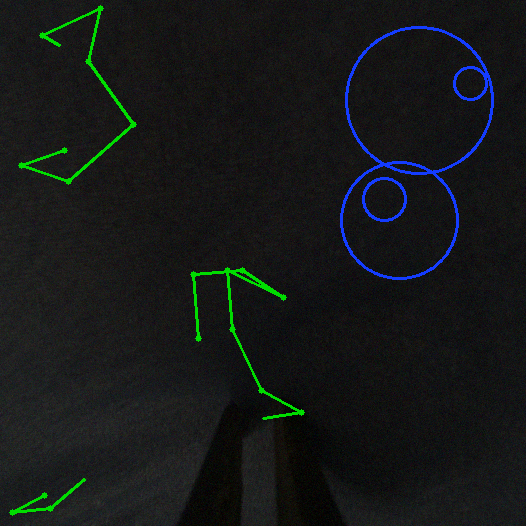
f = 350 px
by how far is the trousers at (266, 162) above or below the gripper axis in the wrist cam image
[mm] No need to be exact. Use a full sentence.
In the tool frame, the up-or-down offset from the tool line to the trousers at (266, 162) is 65 millimeters up.
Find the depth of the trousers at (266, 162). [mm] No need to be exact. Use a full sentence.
Measured from the camera, the trousers at (266, 162) are 74 millimeters away.
